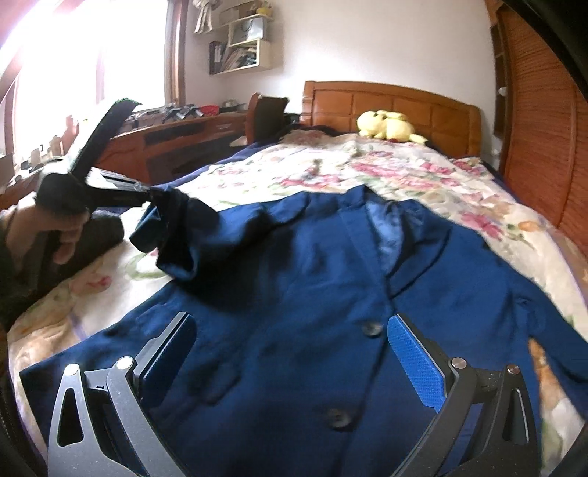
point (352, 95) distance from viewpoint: 133.7 centimeters
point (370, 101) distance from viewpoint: 131.3 centimeters
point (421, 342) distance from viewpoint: 7.7 centimeters
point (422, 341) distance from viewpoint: 7.8 centimeters
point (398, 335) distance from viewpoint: 9.4 centimeters
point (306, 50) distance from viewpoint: 134.5 centimeters
